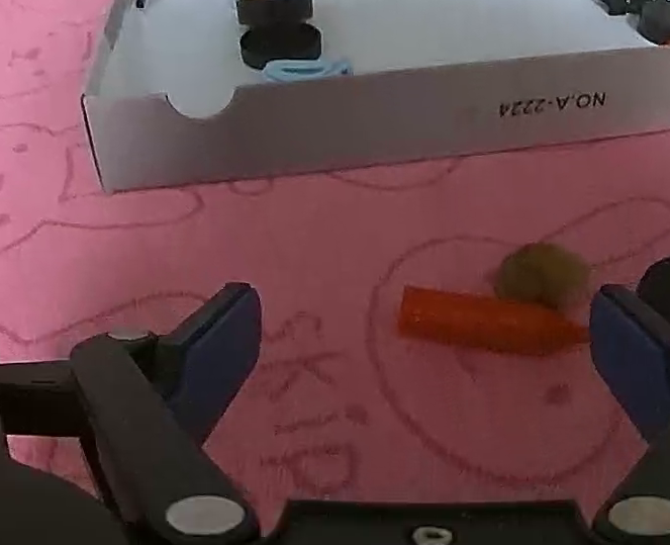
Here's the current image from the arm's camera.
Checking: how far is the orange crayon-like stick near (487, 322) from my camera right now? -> Close to 7.1 inches.
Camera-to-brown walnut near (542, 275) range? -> I'd say 7.3 inches.
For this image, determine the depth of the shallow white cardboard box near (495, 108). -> It's roughly 9.2 inches from the lens.
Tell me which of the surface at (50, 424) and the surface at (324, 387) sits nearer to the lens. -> The surface at (50, 424), by the look of it.
